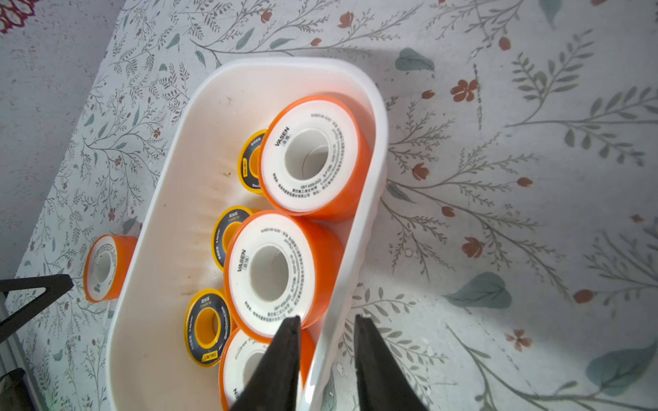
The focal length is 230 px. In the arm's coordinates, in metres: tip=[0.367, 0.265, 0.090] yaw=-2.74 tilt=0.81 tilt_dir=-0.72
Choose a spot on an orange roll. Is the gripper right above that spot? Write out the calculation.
Orange roll: at (273, 166)
Spot straight below the gripper: (336, 326)
Offset right in the image ≈ -0.049 m
Offset up in the image ≈ 0.083 m
Image right, in the arm's axes = (cos(yaw), sin(yaw)) = (cos(-2.74), sin(-2.74)) = (-0.920, -0.391)
Image up, in the arm's axes = (-sin(yaw), cos(yaw)) = (0.391, -0.920)
Move = offset right × image right + offset up × image up = -0.049 × (-0.920, -0.391) + 0.083 × (0.391, -0.920) = (0.078, -0.057) m
Target = tip + move = (0.367, 0.265) + (0.078, -0.057) = (0.445, 0.208) m
Distance to move = √(0.078² + (-0.057)²) = 0.097 m
Lined up (within 0.02 m)? 0.097 ≥ 0.02, so no
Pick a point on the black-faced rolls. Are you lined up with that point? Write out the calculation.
Black-faced rolls: at (192, 321)
Spot straight below the gripper: (336, 326)
Offset right in the image ≈ -0.152 m
Offset up in the image ≈ -0.021 m, ignoring height (the point only appears above the landing spot because of the viewpoint)
Image right, in the arm's axes = (cos(yaw), sin(yaw)) = (cos(-2.74), sin(-2.74)) = (-0.920, -0.391)
Image up, in the arm's axes = (-sin(yaw), cos(yaw)) = (0.391, -0.920)
Move = offset right × image right + offset up × image up = -0.152 × (-0.920, -0.391) + (-0.021) × (0.391, -0.920) = (0.132, 0.079) m
Target = tip + move = (0.367, 0.265) + (0.132, 0.079) = (0.499, 0.344) m
Distance to move = √(0.132² + 0.079²) = 0.154 m
Lined up (within 0.02 m)? 0.154 ≥ 0.02, so no
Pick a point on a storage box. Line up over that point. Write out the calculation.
Storage box: at (167, 228)
Spot straight below the gripper: (336, 326)
Offset right in the image ≈ -0.149 m
Offset up in the image ≈ 0.049 m
Image right, in the arm's axes = (cos(yaw), sin(yaw)) = (cos(-2.74), sin(-2.74)) = (-0.920, -0.391)
Image up, in the arm's axes = (-sin(yaw), cos(yaw)) = (0.391, -0.920)
Move = offset right × image right + offset up × image up = -0.149 × (-0.920, -0.391) + 0.049 × (0.391, -0.920) = (0.156, 0.013) m
Target = tip + move = (0.367, 0.265) + (0.156, 0.013) = (0.523, 0.278) m
Distance to move = √(0.156² + 0.013²) = 0.157 m
Lined up before moving (within 0.02 m)? 0.157 ≥ 0.02, so no
